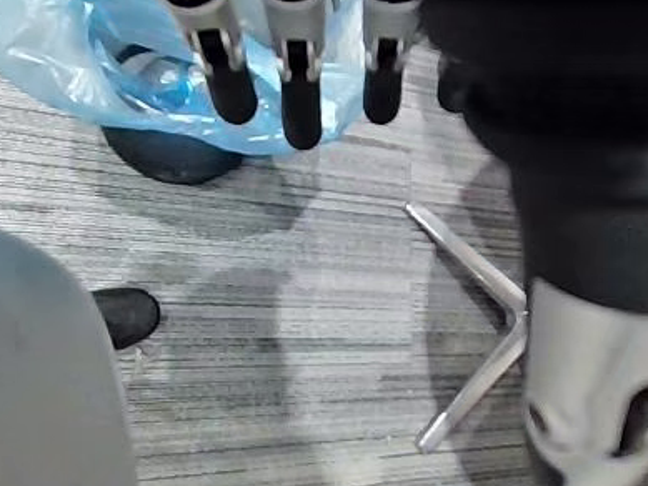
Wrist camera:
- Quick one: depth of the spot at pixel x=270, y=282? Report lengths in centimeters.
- The camera is 59.8 cm from the spot at pixel x=270, y=282.
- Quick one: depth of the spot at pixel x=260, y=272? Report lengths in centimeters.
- The camera is 59.5 cm from the spot at pixel x=260, y=272.
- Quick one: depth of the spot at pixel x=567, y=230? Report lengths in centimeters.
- The camera is 5.4 cm from the spot at pixel x=567, y=230.
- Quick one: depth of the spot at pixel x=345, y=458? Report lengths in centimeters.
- The camera is 60.4 cm from the spot at pixel x=345, y=458.
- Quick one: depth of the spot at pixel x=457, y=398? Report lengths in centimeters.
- The camera is 64.4 cm from the spot at pixel x=457, y=398.
